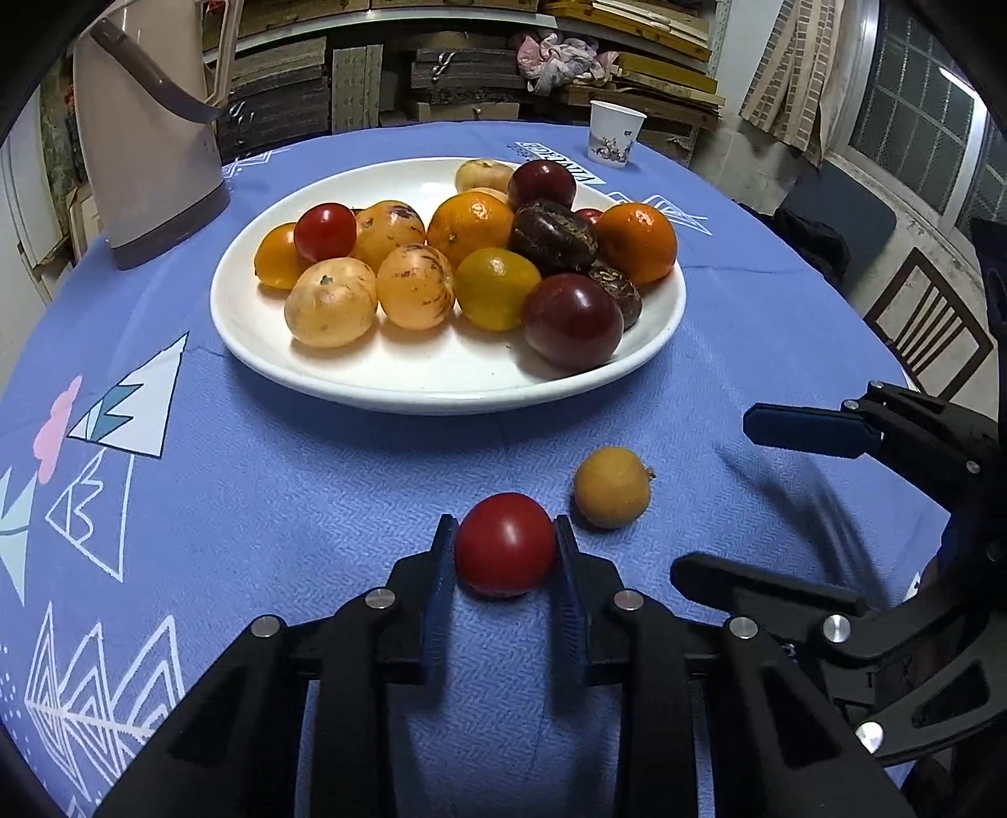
1. Confirm or deny: the loose red tomato is wider than 46 mm.
No.
2. Does the small yellow-brown fruit stretch wider than 40 mm?
No.
3. Which would the camera see as farther away: the small yellow-brown fruit or the paper cup? Reply in plain English.
When the small yellow-brown fruit and the paper cup are compared by camera distance, the farther is the paper cup.
